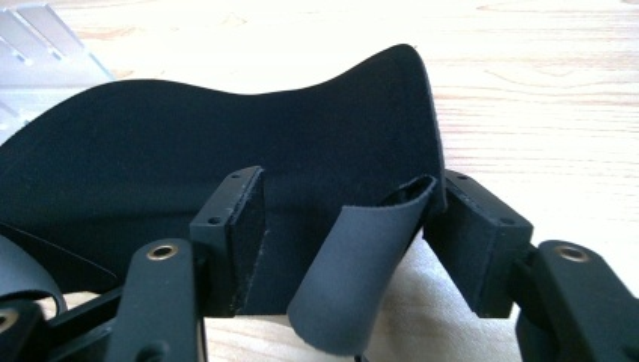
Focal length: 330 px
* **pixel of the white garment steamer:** Not in the image.
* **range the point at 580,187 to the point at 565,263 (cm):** 9.4
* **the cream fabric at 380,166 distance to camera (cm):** Not in view.
